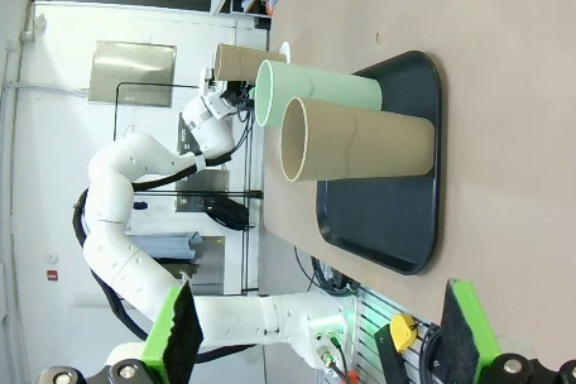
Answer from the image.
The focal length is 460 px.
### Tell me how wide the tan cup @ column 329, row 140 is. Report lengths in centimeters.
7.0cm.

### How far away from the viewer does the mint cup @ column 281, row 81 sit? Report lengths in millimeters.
545mm.

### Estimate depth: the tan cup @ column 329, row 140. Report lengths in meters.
0.431m.

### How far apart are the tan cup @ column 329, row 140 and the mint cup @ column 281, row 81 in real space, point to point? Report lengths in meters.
0.148m.

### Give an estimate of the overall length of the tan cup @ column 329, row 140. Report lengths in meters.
0.168m.

